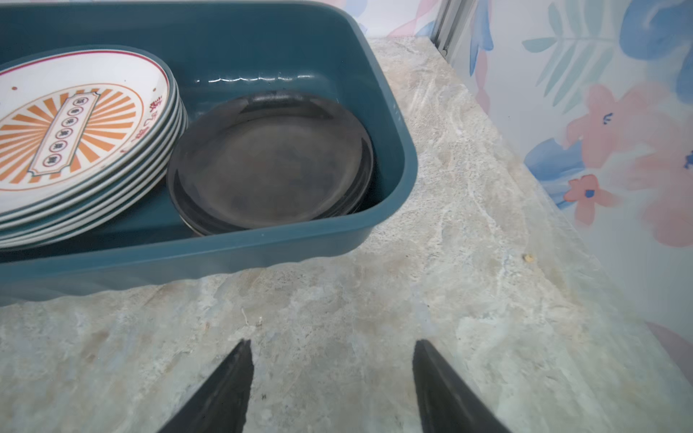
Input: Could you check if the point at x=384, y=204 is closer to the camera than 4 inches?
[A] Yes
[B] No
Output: [B] No
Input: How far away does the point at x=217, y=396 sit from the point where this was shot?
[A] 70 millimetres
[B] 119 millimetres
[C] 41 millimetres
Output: [A] 70 millimetres
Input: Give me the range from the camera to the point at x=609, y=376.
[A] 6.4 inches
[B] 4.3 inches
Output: [A] 6.4 inches
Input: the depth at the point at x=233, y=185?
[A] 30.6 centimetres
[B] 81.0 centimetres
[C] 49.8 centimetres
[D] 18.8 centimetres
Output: [D] 18.8 centimetres
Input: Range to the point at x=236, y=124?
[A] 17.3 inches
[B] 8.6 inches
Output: [B] 8.6 inches
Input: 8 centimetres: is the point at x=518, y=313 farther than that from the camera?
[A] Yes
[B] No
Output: [A] Yes
